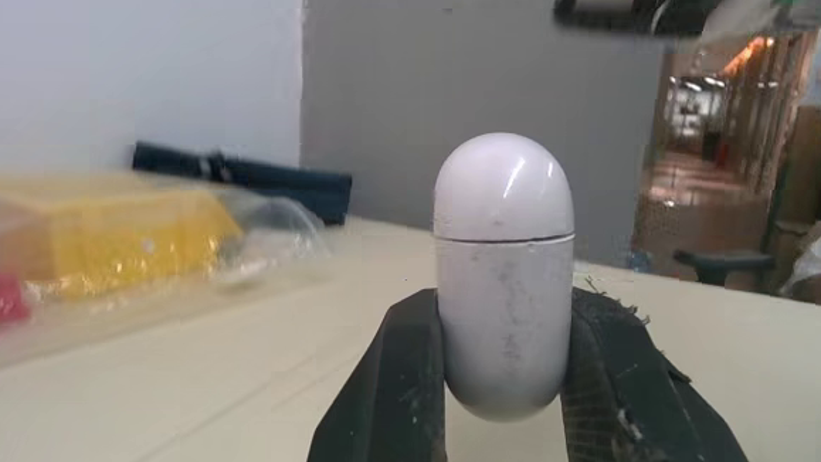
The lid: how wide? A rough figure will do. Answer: about 2 centimeters
